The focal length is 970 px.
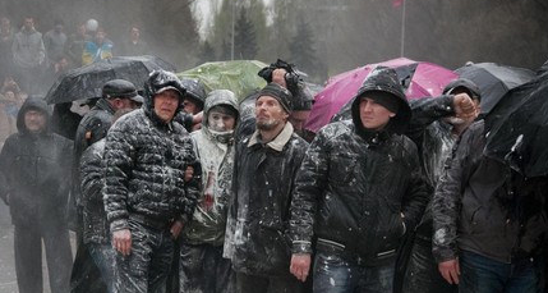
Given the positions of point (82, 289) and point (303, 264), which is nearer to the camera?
point (303, 264)

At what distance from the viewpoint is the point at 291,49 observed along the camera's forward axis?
63431mm

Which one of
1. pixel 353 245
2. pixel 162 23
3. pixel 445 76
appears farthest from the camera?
pixel 162 23

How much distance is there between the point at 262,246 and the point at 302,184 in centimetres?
59

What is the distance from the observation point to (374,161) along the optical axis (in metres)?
5.73

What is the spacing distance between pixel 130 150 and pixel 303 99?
4.90 ft

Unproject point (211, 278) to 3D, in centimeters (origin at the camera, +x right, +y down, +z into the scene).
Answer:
(-47, 98, 721)

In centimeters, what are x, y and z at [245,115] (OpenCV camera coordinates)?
(-20, -22, 682)

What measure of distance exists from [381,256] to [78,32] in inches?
674

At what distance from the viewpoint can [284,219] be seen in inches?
244

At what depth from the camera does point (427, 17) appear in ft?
175

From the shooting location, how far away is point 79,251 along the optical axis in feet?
25.7

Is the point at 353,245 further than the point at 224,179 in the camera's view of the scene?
No

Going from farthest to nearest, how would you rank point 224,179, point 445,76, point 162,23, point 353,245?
point 162,23
point 445,76
point 224,179
point 353,245

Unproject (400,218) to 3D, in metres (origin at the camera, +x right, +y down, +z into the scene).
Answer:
(0.75, 0.43, 5.80)

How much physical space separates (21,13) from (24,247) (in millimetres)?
17671

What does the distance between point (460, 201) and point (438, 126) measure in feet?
3.32

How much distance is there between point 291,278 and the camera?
6.15 m

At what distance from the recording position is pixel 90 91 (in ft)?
28.3

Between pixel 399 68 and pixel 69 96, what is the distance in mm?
2961

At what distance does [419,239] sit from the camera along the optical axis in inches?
239

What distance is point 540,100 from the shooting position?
516 centimetres

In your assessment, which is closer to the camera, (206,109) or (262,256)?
(262,256)
